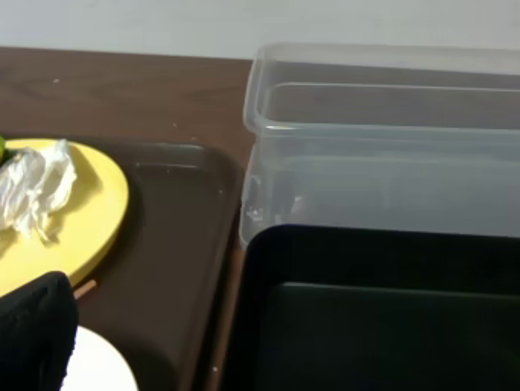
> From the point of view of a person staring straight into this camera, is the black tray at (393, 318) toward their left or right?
left
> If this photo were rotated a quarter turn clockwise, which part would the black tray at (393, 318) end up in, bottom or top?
bottom
